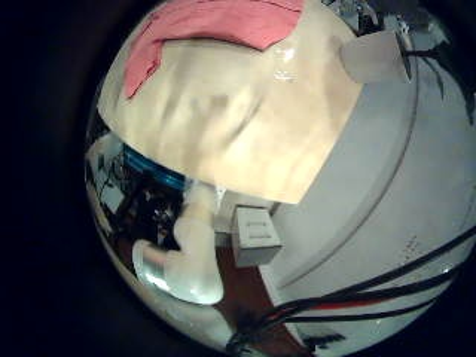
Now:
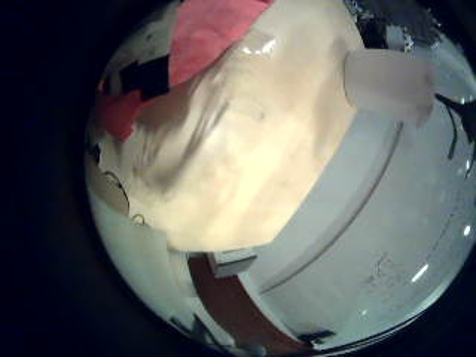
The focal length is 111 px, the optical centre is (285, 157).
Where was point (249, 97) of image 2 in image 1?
[283, 70]
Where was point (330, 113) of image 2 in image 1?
[337, 85]
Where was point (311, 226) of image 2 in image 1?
[336, 212]
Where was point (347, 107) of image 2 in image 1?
[352, 83]
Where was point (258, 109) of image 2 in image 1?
[288, 77]
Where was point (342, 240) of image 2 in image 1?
[367, 225]
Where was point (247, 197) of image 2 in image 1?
[280, 134]
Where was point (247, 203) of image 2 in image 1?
[280, 140]
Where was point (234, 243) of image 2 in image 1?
[263, 188]
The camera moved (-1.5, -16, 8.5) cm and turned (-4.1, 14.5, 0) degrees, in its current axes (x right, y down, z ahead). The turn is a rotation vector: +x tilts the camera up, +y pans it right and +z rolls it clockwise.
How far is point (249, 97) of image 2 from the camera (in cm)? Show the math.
Match in image 1: (283, 70)
Lens distortion: too large to triangulate
Depth ~ 13.1 cm
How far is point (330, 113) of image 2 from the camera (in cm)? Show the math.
Match in image 1: (337, 85)
Lens distortion: too large to triangulate
Depth ~ 24.3 cm
